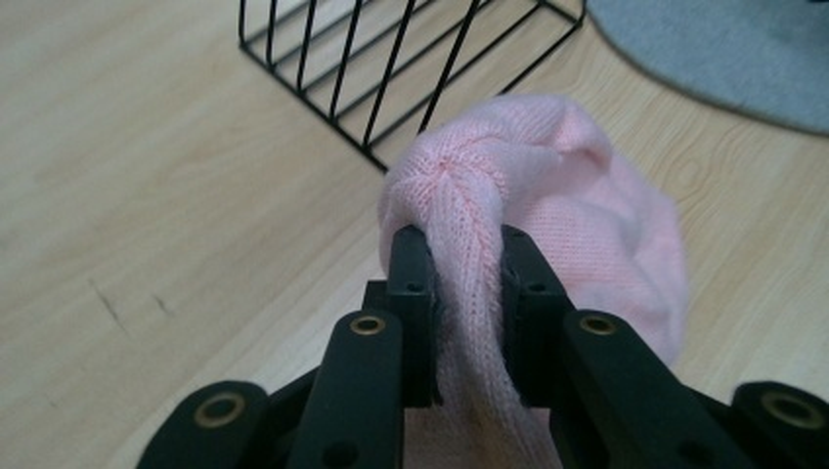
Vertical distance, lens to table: 22.3 cm
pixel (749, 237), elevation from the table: 0.0 cm
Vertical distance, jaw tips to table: 11.6 cm
